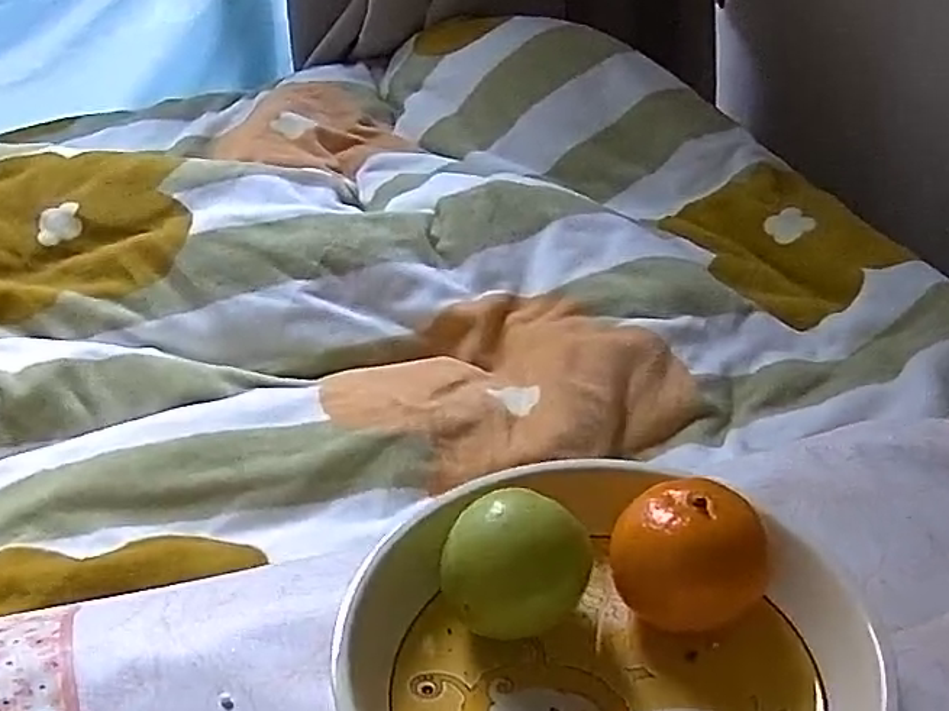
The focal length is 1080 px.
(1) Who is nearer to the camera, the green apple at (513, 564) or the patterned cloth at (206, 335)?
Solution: The green apple is in front.
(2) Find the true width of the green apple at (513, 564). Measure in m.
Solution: Close to 0.05 m.
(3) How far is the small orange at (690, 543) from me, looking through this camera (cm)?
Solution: Close to 38 cm.
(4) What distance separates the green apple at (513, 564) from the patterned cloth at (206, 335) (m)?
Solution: They're about 0.56 m apart.
